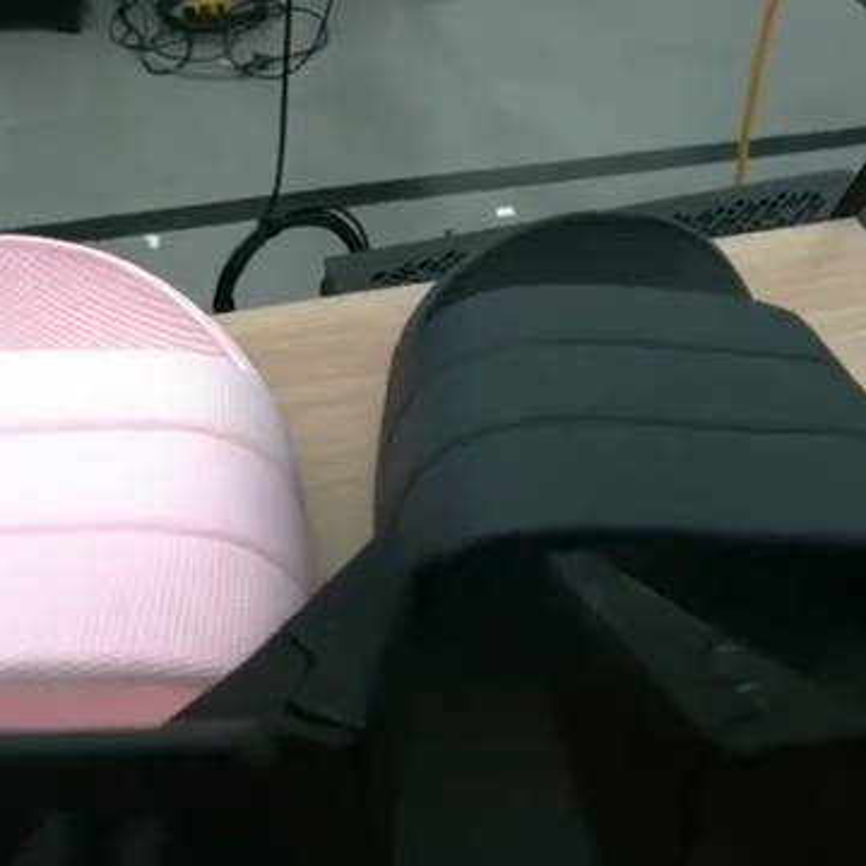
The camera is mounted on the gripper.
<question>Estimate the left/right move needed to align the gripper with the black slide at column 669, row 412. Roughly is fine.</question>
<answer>Best guess: 3 centimetres to the right.</answer>
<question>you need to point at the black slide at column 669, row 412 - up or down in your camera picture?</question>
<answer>Up from the camera's view.</answer>
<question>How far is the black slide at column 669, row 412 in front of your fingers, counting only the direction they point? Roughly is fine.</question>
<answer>Something like 2 centimetres.</answer>
